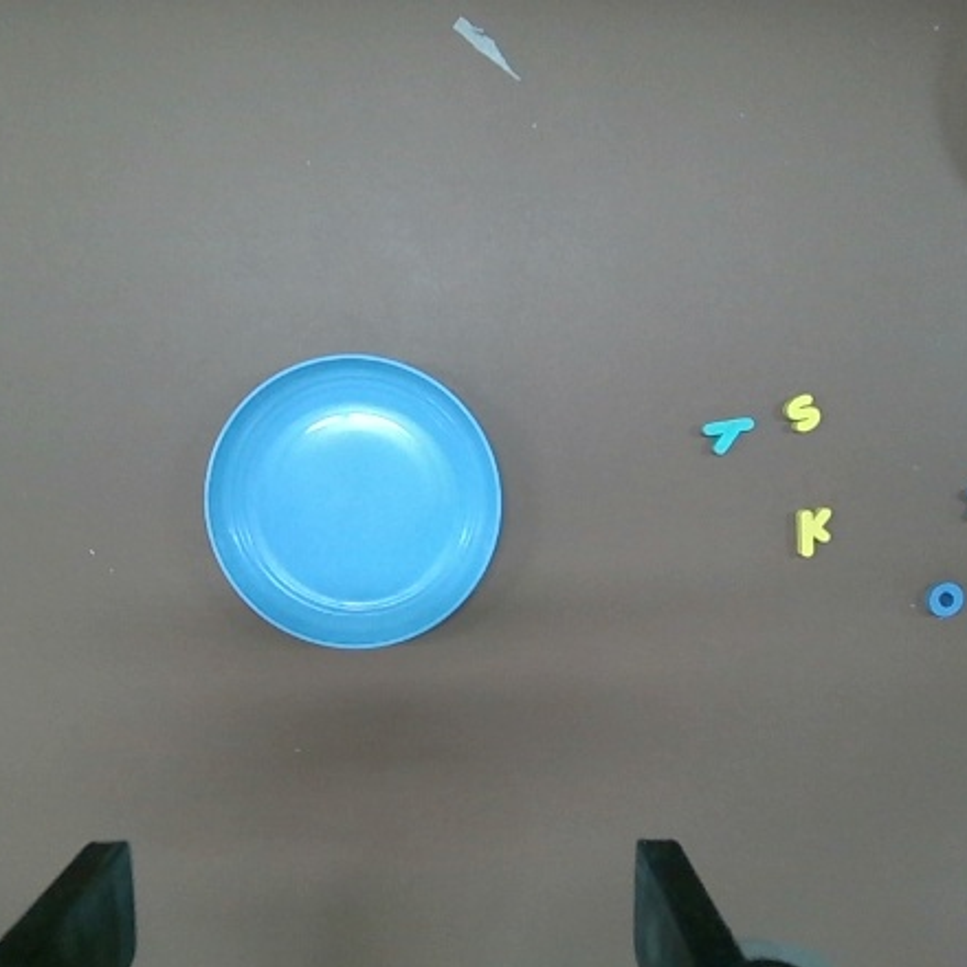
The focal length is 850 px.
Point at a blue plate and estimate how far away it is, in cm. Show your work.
Pixel: (352, 495)
Edges: (248, 397), (457, 605)
Span in pixels = sqrt((457 - 248)^2 + (605 - 397)^2) = 295 px
Physical span: about 19.6 cm
Distance from the camera = focal length * physical span / span in pixels = 850 * 19.6 / 295 = 56.5 cm
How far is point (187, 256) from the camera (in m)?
0.565
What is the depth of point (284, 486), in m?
0.582
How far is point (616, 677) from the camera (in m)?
0.613
